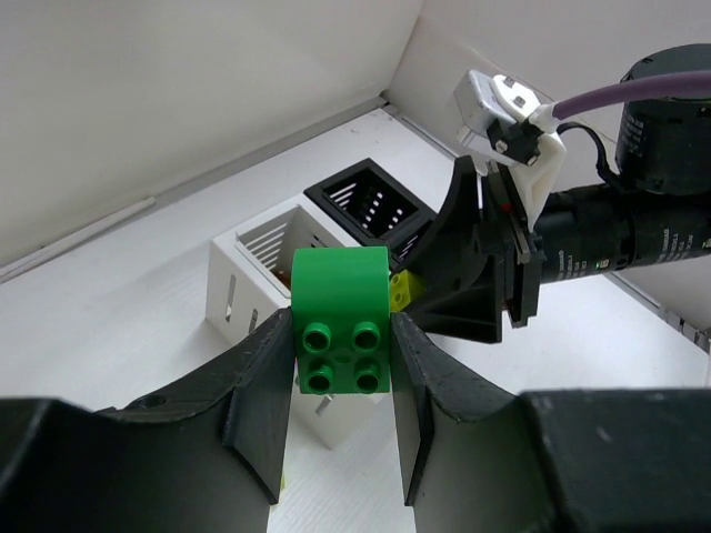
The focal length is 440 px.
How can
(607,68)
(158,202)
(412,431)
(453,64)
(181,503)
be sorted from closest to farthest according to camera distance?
(181,503) < (412,431) < (158,202) < (607,68) < (453,64)

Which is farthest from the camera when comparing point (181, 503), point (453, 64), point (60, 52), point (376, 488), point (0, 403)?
point (453, 64)

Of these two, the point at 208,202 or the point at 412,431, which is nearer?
the point at 412,431

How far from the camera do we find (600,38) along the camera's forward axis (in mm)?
639

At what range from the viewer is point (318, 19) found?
567 millimetres

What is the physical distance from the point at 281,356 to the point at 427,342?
0.040 meters

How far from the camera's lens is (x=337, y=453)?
414 millimetres

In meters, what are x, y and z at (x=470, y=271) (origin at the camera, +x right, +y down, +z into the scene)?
(0.066, -0.001, 0.258)

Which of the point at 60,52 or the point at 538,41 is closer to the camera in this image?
the point at 60,52

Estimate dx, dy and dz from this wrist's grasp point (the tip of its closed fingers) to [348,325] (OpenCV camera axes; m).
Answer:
(0.003, 0.001, -0.011)

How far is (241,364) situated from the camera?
0.096 m

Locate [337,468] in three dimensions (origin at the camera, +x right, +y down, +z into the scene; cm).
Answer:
(-2.0, 18.3, 40.6)

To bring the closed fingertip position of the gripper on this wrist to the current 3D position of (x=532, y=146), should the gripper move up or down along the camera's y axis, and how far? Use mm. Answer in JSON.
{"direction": "up", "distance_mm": 79}

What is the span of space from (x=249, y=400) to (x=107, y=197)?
494mm

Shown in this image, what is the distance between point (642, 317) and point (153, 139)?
29.61 inches

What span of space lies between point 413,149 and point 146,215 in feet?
1.504

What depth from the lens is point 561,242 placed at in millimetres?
258

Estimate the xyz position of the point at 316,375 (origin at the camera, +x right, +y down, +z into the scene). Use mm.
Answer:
(-14, 35, 147)

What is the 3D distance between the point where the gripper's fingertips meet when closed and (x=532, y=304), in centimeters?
17.0

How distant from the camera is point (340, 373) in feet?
0.476

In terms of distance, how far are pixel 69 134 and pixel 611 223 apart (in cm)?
45.2

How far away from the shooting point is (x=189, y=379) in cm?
8.9

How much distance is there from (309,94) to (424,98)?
279mm

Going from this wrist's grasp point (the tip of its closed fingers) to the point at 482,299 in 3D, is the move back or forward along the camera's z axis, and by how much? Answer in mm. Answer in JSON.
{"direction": "forward", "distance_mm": 132}

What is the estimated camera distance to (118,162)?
1.539 ft

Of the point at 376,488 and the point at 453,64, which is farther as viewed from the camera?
the point at 453,64

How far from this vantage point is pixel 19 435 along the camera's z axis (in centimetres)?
3.4
